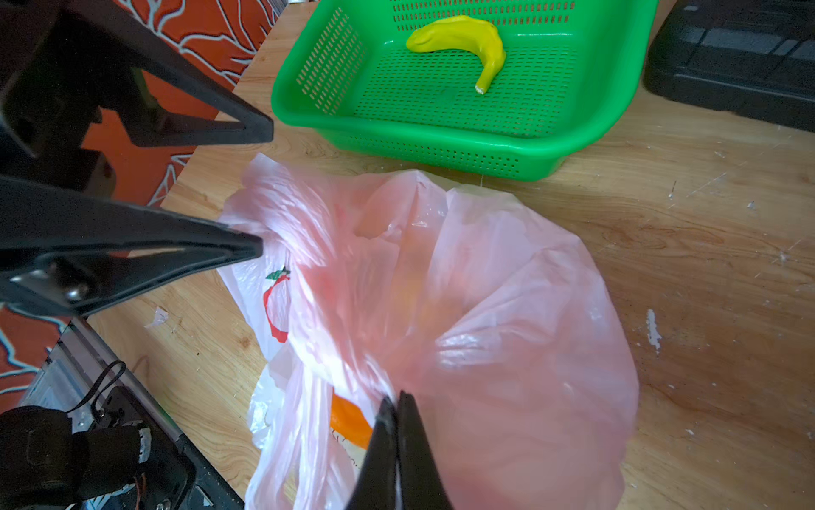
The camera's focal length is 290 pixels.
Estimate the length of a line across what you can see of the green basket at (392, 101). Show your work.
True size: about 36.7 cm
Edge pixels: (273, 90), (635, 90)
Apparent size = 635 - 273 = 362 px
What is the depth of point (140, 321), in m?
0.436
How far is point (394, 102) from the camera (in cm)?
40.8
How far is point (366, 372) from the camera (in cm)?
9.6
